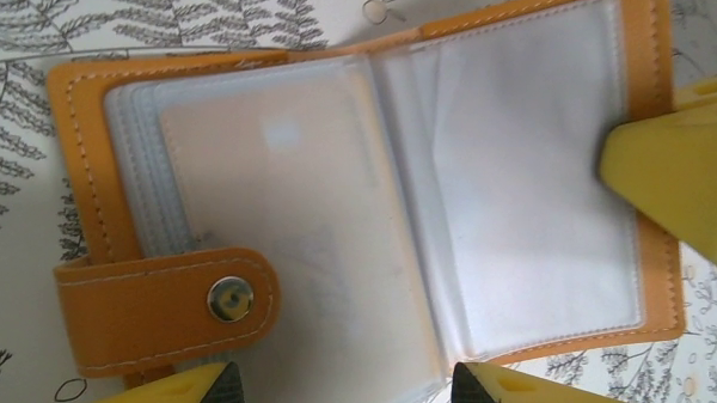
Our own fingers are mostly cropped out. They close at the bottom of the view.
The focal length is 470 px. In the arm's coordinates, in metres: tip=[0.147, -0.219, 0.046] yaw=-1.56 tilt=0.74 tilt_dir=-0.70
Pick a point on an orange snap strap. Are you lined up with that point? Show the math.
Orange snap strap: at (161, 310)
Spot straight below the gripper: (300, 364)
Offset right in the image ~ -0.033 m
Offset up in the image ~ 0.016 m
Image right, in the arm's axes = (cos(yaw), sin(yaw)) = (cos(-1.56), sin(-1.56)) = (0.011, -1.000)
Image up, in the arm's axes = (-sin(yaw), cos(yaw)) = (1.000, 0.011)
Move = offset right * image right + offset up * image up = -0.033 * (0.011, -1.000) + 0.016 * (1.000, 0.011) = (0.016, 0.033) m
Goal = tip + move = (0.147, -0.219) + (0.016, 0.033) = (0.163, -0.186) m
Length of the move = sqrt(0.016**2 + 0.033**2) = 0.037 m
Lined up (within 0.02 m)? 0.037 >= 0.02, so no
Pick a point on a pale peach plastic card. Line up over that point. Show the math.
Pale peach plastic card: at (274, 190)
Spot straight below the gripper: (300, 364)
Offset right in the image ~ -0.007 m
Offset up in the image ~ 0.042 m
Image right, in the arm's axes = (cos(yaw), sin(yaw)) = (cos(-1.56), sin(-1.56)) = (0.011, -1.000)
Image up, in the arm's axes = (-sin(yaw), cos(yaw)) = (1.000, 0.011)
Move = offset right * image right + offset up * image up = -0.007 * (0.011, -1.000) + 0.042 * (1.000, 0.011) = (0.042, 0.007) m
Goal = tip + move = (0.147, -0.219) + (0.042, 0.007) = (0.189, -0.212) m
Length of the move = sqrt(0.042**2 + 0.007**2) = 0.043 m
Lined up already (within 0.02 m)? 0.043 >= 0.02, so no
